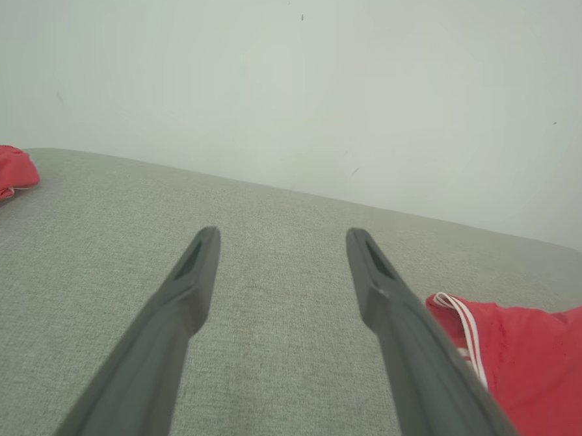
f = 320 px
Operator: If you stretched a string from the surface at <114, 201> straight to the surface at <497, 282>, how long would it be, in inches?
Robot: I'd say 17.1 in.
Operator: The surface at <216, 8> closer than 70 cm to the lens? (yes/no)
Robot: Yes
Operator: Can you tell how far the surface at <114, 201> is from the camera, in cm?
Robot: Close to 32.7 cm.
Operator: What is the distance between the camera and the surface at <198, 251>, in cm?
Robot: It's roughly 9.3 cm from the lens.
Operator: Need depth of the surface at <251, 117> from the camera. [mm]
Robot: Roughly 593 mm from the viewpoint.
